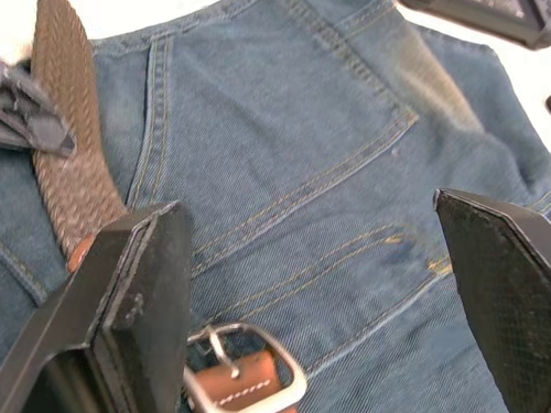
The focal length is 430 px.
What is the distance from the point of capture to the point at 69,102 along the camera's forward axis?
0.633 feet

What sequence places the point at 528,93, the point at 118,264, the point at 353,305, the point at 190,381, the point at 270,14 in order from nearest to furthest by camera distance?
the point at 118,264 < the point at 190,381 < the point at 353,305 < the point at 270,14 < the point at 528,93

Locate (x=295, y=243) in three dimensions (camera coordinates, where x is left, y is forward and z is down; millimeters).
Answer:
(-10, 215, 18)

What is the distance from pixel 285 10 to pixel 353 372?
25.7 cm

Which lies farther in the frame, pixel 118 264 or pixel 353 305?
pixel 353 305

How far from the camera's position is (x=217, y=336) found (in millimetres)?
172

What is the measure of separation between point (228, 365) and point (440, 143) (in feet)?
0.70

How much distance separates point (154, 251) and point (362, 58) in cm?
28.3

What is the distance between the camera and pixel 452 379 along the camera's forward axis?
0.650 ft

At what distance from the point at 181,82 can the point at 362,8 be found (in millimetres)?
169

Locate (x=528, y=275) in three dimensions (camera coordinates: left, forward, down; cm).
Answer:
(-3.9, 6.6, 1.1)

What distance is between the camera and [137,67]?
0.25 metres

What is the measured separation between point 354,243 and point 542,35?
40.9cm

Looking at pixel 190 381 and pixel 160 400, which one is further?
pixel 190 381

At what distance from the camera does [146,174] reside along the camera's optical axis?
0.20 meters

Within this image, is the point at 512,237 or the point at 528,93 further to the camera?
the point at 528,93

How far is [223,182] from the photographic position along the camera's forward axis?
8.77 inches

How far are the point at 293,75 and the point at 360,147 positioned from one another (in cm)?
6.9

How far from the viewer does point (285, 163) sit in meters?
0.24

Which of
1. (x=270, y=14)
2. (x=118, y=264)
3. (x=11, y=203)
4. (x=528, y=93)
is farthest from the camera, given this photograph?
(x=528, y=93)

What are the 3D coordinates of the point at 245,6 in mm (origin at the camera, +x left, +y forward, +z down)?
(22, 312, -147)

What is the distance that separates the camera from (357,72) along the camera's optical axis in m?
0.31

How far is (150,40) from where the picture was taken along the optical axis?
0.863 feet
